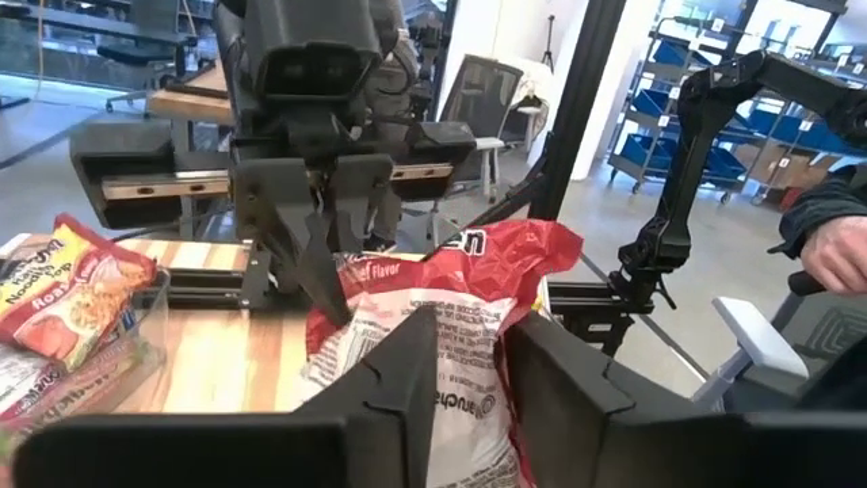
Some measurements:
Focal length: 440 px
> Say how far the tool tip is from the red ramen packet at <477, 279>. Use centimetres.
1.2 centimetres
